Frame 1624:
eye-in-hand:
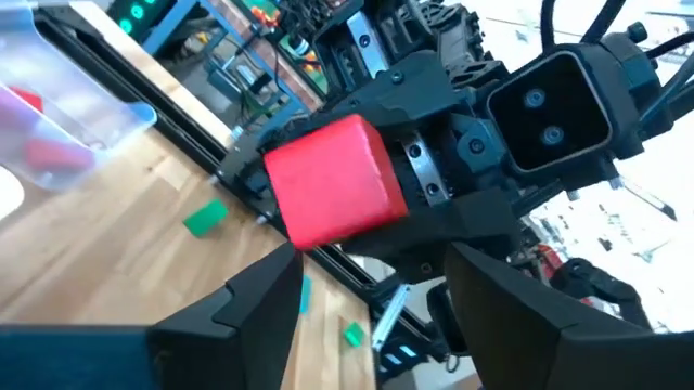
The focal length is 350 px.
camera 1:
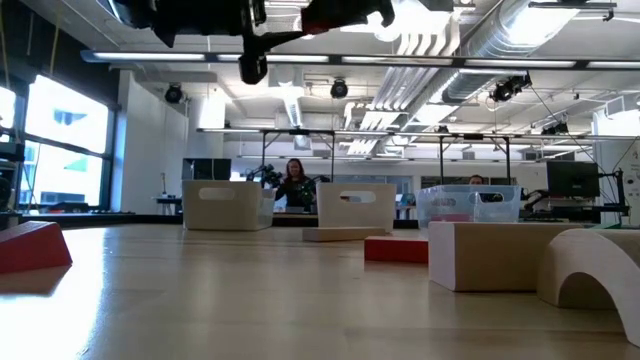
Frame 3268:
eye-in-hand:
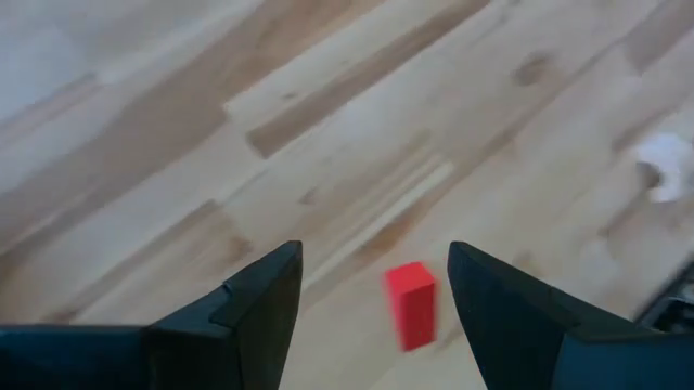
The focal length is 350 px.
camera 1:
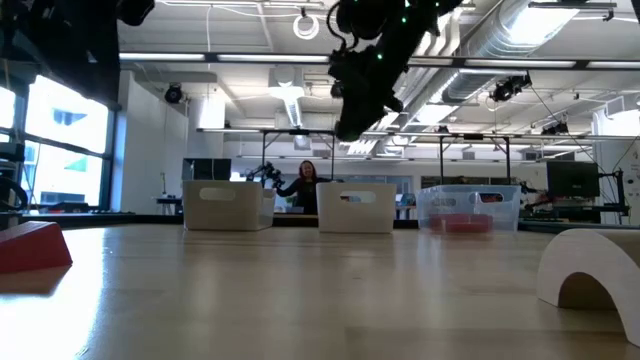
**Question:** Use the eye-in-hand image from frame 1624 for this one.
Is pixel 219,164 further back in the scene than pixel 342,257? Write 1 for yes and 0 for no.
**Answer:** 0

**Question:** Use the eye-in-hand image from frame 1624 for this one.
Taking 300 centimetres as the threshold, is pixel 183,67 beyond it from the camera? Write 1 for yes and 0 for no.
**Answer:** 0

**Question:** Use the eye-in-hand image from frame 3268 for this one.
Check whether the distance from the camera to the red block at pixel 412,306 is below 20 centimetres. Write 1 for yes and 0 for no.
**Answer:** 0

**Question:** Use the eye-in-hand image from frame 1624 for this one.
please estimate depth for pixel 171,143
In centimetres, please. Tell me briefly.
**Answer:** Close to 56.5 centimetres.

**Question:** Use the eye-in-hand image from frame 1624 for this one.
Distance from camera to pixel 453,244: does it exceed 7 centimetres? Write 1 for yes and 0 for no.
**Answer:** 1

